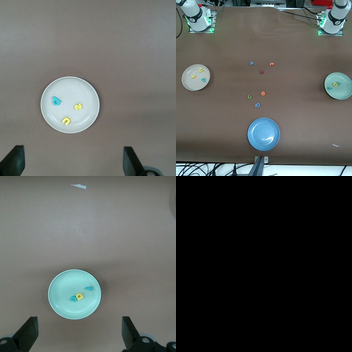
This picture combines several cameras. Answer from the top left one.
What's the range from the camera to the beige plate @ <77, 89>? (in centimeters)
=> about 57.3 cm
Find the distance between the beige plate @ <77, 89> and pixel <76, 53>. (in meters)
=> about 0.119 m
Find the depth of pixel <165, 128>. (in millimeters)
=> about 606 mm
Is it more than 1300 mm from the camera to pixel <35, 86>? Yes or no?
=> no
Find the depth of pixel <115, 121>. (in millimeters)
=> about 601 mm
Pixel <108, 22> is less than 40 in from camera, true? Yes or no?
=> yes
